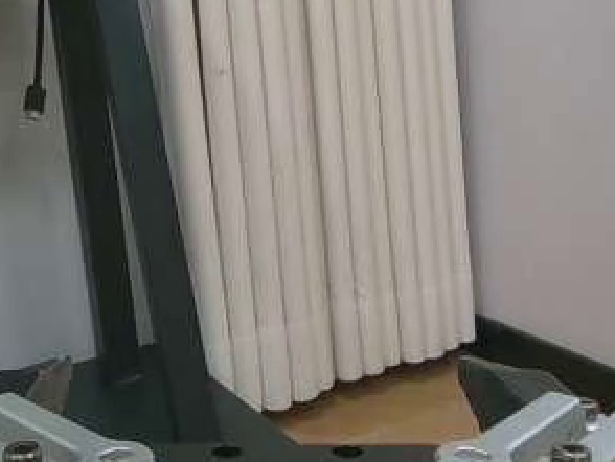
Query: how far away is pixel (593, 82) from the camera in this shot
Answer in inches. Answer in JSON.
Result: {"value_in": 35.6}
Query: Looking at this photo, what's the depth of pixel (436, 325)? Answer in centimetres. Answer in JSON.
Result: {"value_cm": 108.8}
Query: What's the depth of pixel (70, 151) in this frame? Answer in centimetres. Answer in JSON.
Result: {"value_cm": 87.3}
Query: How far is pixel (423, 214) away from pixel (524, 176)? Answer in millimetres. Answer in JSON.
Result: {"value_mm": 129}
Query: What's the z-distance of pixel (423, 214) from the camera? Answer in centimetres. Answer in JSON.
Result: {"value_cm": 105.1}
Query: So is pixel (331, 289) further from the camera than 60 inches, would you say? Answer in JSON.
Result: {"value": false}
